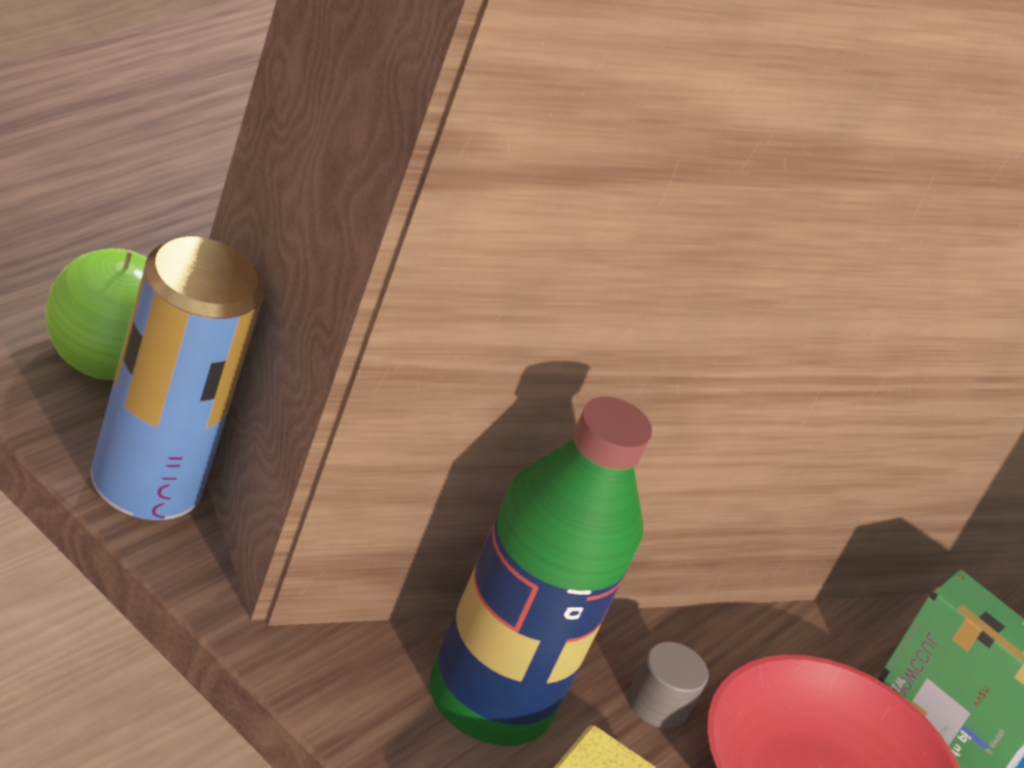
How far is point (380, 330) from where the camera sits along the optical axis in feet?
2.92

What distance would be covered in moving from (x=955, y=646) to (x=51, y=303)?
461mm

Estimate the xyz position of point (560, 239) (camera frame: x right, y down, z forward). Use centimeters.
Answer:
(2.0, -5.8, 88.6)

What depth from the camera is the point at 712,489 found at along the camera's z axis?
3.394 feet

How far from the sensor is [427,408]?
3.053ft

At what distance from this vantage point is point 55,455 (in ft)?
3.40

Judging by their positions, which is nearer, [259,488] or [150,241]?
[259,488]

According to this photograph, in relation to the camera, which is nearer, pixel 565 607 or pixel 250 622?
pixel 565 607

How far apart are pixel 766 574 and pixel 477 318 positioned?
0.886ft

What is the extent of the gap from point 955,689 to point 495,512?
0.24 metres

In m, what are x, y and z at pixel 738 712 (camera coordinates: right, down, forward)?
(0.106, 0.154, 1.029)

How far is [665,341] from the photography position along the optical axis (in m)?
0.95

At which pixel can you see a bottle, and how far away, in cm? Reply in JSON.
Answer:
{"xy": [544, 580], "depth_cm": 92.1}

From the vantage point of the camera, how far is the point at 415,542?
99.0cm

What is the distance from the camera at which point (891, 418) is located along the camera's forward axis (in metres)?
1.04

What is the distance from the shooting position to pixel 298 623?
1003mm

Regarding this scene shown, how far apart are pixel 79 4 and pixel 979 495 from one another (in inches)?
82.55
